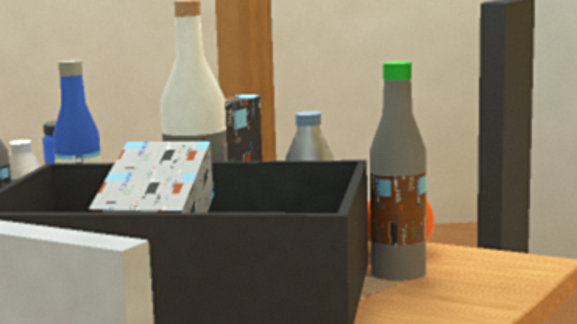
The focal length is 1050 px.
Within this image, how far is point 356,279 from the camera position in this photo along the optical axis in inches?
40.76

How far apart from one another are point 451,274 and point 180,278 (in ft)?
1.109

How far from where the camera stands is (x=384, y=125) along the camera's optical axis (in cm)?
113.0

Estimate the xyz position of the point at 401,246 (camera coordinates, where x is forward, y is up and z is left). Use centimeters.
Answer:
(113.7, -9.1, -12.0)

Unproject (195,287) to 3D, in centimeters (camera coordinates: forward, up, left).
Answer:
(96.7, -11.6, 8.6)

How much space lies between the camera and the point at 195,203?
1051 mm

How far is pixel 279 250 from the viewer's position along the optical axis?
94.8cm

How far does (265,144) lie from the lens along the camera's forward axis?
279.3 cm

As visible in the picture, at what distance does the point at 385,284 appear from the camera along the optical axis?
1129 millimetres

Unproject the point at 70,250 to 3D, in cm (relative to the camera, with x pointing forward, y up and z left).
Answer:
(49.1, -4.2, 10.3)

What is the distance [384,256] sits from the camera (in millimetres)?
1144

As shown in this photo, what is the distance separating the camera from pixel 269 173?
119.6 cm

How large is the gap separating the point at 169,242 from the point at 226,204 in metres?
0.252

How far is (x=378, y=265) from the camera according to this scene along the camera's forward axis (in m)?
1.152
